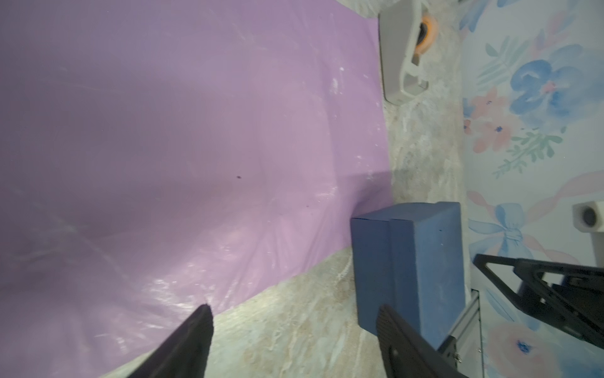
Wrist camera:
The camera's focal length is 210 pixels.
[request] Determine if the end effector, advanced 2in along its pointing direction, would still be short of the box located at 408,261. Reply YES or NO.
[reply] YES
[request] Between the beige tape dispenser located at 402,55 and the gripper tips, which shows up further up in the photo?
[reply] In the photo, the beige tape dispenser located at 402,55 appears further up.
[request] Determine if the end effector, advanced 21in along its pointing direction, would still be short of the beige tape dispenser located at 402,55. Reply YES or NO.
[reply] NO
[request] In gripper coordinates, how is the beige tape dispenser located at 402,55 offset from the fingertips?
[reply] The gripper should go 5.7in to the right, 4.5in up and 10.5in forward.
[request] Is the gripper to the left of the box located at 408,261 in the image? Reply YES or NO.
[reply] YES
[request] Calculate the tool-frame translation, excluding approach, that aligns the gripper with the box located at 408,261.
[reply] In gripper coordinates, pointing the fingers straight at the box located at 408,261 calls for a shift of 4.3in to the right and 2.3in down.
